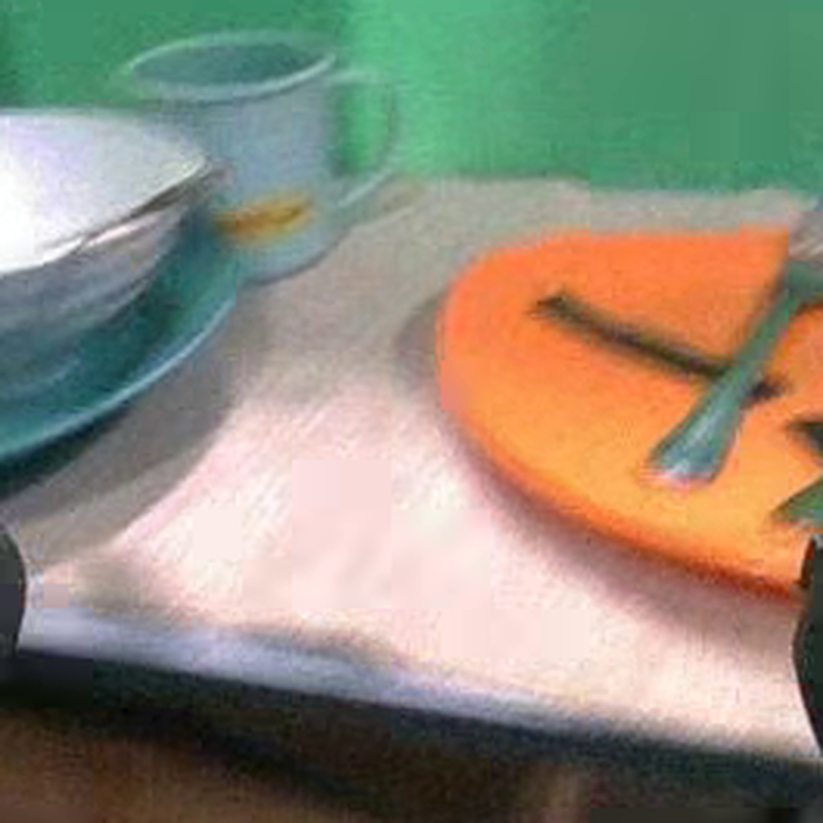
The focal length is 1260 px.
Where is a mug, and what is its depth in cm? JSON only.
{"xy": [253, 94], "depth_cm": 45.1}
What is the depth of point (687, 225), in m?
0.528
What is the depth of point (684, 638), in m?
0.307
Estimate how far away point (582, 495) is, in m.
0.339
